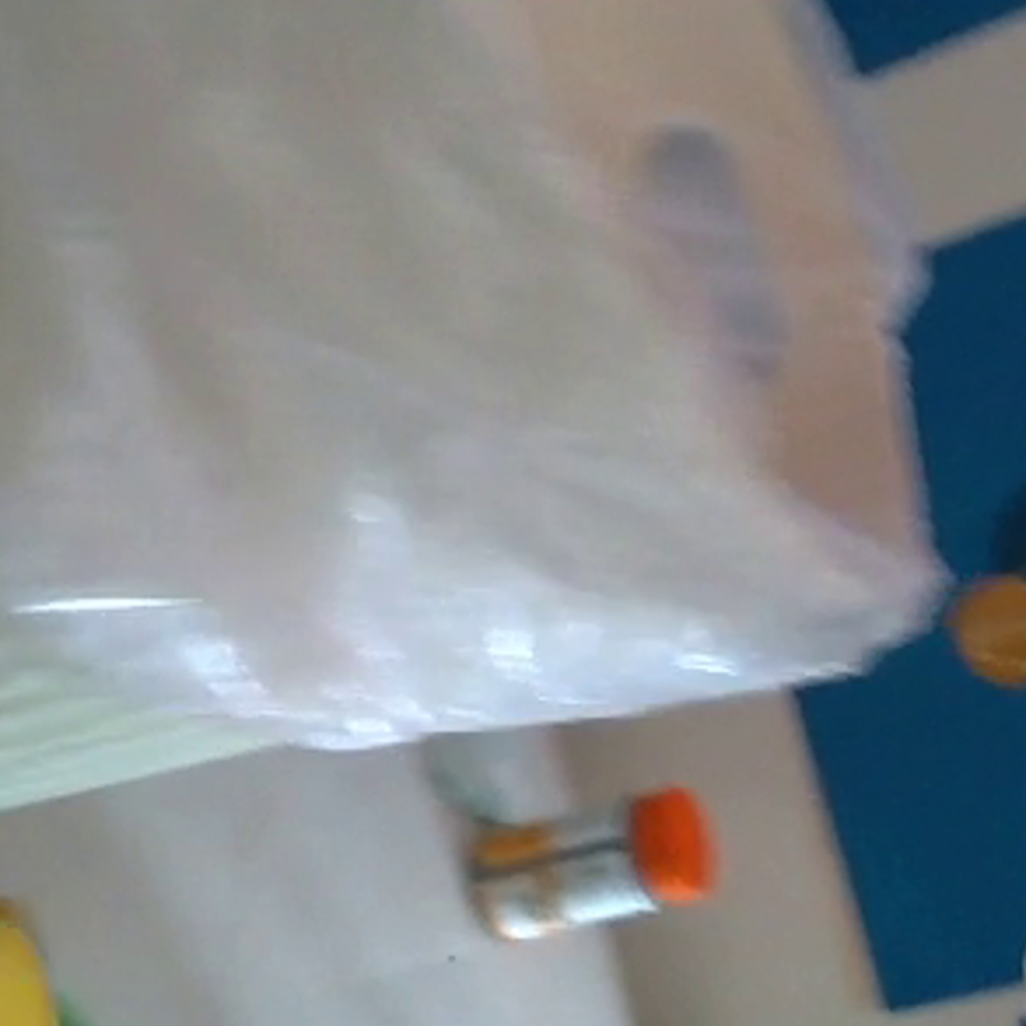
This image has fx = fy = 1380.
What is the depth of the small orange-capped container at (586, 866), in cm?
66.4
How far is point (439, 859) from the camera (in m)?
0.642
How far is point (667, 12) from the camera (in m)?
0.386
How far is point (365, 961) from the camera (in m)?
0.566
